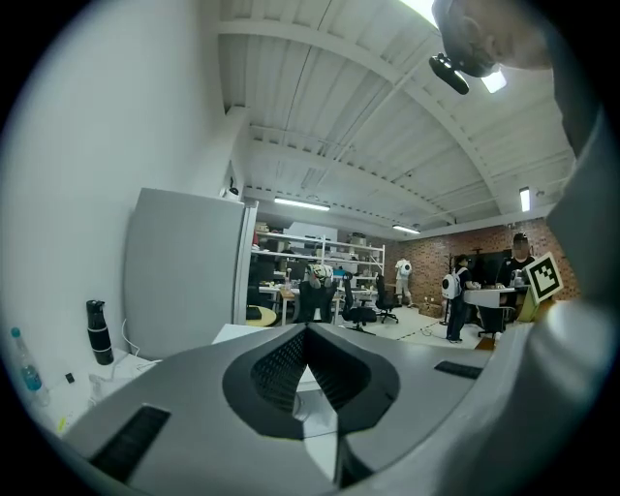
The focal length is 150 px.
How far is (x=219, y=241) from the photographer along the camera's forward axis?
0.54 meters

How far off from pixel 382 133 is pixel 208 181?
199.7cm

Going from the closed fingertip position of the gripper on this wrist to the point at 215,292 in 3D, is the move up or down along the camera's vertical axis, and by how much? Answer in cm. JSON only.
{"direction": "down", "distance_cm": 12.7}

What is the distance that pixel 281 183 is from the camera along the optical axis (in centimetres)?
295.5

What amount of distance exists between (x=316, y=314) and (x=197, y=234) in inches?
67.81

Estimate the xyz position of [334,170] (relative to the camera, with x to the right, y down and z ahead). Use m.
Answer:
(0.382, -1.190, 2.096)

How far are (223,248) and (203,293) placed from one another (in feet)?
0.66

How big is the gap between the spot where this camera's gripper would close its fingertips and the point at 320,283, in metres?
1.68

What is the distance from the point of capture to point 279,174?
2.63 meters

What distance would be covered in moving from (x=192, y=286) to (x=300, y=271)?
235.1 cm

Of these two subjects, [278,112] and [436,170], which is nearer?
[278,112]

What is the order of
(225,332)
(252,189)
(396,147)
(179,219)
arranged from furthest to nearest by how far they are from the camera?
(252,189) → (396,147) → (179,219) → (225,332)

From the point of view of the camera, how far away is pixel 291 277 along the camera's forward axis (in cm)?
269.9

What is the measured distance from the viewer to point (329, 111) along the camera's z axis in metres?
1.27

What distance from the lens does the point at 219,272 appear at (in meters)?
0.54

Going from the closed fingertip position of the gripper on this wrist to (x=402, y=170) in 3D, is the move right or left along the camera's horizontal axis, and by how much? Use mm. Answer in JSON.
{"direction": "right", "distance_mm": 1533}

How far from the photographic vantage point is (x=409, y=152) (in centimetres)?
163.4

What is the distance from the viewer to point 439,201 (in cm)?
271.0

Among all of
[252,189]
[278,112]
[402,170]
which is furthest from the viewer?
[252,189]

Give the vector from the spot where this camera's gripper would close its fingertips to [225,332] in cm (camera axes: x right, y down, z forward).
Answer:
(-26.9, 20.9, 26.8)

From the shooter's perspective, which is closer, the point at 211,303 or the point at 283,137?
the point at 211,303

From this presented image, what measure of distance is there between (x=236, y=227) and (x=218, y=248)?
117 millimetres

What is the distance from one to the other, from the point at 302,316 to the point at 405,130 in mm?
2733

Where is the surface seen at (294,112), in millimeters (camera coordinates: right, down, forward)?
(-170, -1538, 1312)

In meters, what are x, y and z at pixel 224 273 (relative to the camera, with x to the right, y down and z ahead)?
(-0.350, 0.106, 0.545)

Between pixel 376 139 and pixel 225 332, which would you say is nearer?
pixel 225 332

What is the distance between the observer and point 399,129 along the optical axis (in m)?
1.31
